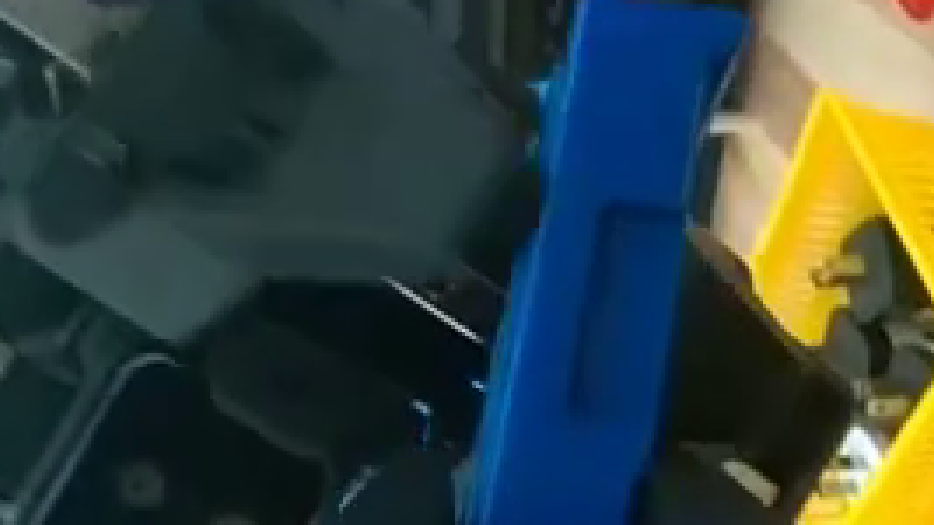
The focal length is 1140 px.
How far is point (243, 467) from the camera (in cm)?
19.2
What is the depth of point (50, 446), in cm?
18.8
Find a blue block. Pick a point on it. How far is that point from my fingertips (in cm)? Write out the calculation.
Where the fingertips would meet: at (539, 479), depth ~ 11.0 cm
Blue block: at (585, 337), depth ~ 9.6 cm
Ahead = object depth - fingertip depth = 9.6 - 11.0 = -1.4 cm
Right of the fingertips ~ 0.3 cm
Down from the fingertips ~ -1.4 cm
Straight-line distance = sqrt(ahead**2 + right**2 + down**2) = sqrt((-1.4)**2 + 0.3**2 + (-1.4)**2) = 2.0 cm
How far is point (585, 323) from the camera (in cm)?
9.7
